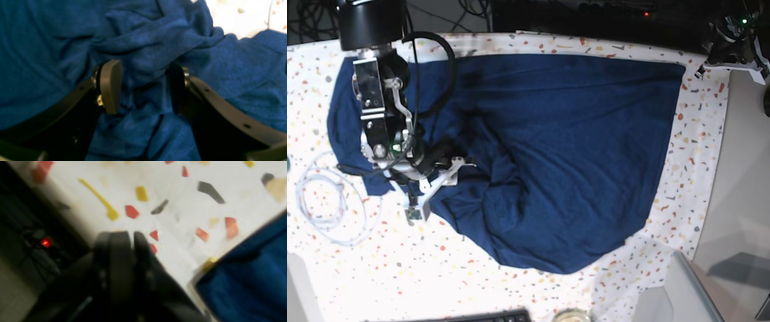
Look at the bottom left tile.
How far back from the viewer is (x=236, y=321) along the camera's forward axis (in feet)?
0.586

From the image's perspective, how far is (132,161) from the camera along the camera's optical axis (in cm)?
17.7

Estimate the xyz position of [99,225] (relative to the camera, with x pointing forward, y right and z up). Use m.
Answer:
(0.158, -0.024, 0.008)

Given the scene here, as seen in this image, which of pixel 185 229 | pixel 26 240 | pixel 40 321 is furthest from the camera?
pixel 26 240

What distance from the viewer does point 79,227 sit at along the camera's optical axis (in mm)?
158

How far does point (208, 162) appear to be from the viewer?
0.612 ft

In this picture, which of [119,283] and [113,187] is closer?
[119,283]

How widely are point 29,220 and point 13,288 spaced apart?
0.229 metres

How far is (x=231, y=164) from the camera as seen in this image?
0.189 meters

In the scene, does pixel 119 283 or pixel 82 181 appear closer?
pixel 119 283

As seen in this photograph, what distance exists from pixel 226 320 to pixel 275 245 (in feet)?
0.184

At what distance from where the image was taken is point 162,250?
6.92 inches

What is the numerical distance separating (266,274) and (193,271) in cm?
4.3

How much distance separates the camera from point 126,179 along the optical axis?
0.176m

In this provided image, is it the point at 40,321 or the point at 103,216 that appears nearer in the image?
the point at 40,321

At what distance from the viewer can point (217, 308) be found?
17.6 centimetres

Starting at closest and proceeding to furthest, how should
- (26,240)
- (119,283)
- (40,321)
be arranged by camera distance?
(40,321) → (119,283) → (26,240)

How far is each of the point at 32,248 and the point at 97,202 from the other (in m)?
0.815

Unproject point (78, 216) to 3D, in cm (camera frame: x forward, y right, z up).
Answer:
(15.7, -3.5, 1.3)

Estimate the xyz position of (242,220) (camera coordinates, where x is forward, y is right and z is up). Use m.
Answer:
(0.190, 0.060, 0.013)

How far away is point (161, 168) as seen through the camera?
18.1 centimetres

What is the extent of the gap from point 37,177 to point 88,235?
40 millimetres
